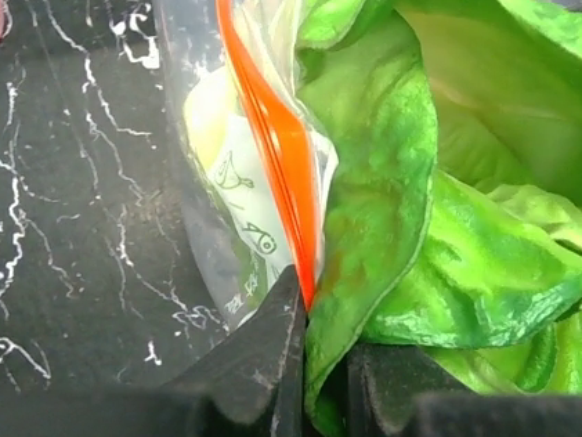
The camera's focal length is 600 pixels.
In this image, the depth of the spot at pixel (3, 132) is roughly 389 mm.
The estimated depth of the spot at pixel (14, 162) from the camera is 389 mm.
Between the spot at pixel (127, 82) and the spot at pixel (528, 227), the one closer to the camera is the spot at pixel (528, 227).
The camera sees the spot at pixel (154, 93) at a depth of 404 mm.
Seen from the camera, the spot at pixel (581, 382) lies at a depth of 120 mm.
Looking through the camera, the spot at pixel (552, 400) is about 32 mm away.
